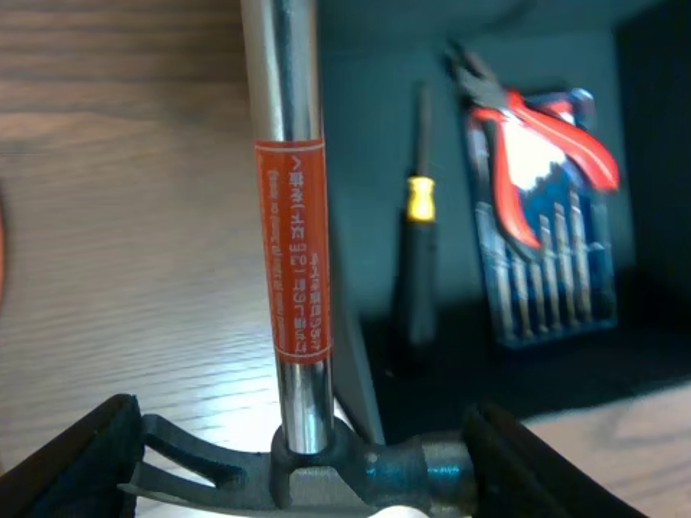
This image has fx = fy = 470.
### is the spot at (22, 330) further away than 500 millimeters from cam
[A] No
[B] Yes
[A]

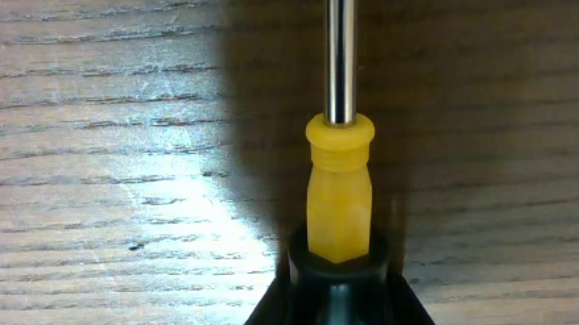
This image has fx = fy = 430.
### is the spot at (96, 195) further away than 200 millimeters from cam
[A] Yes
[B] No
[B]

